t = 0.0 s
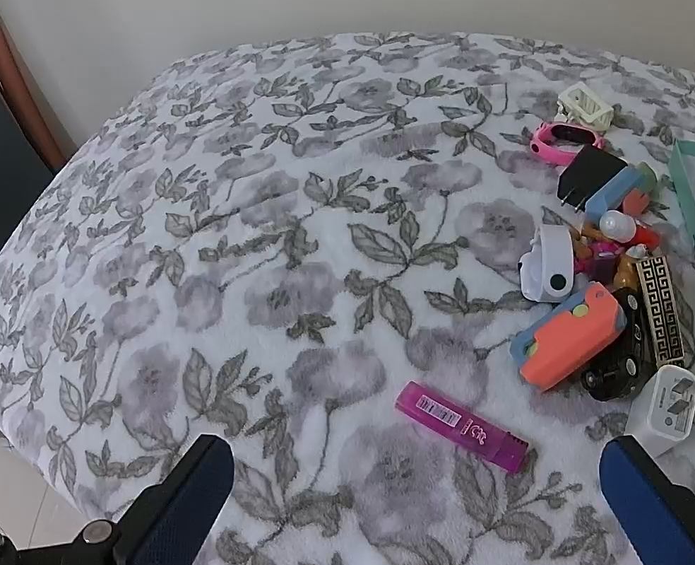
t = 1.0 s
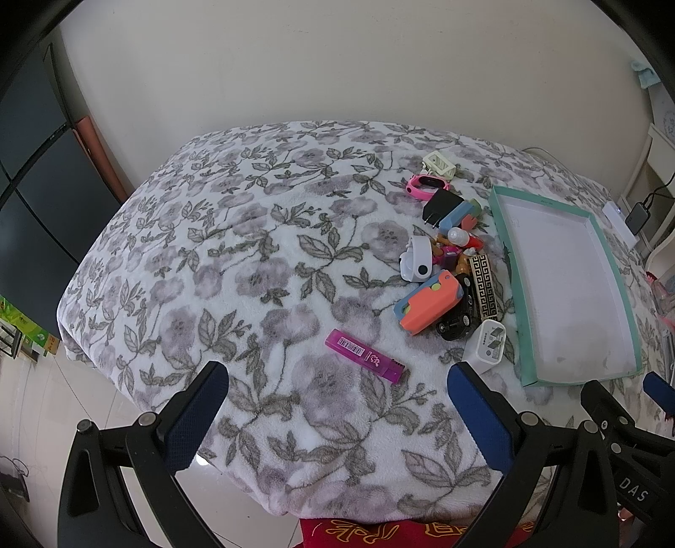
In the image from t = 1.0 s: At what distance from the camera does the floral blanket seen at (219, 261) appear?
334 millimetres

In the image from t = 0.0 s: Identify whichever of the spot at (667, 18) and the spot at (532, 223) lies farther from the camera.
The spot at (667, 18)

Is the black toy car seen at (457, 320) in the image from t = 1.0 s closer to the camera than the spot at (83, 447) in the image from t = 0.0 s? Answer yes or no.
Yes

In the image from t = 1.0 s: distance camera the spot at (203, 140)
622 millimetres

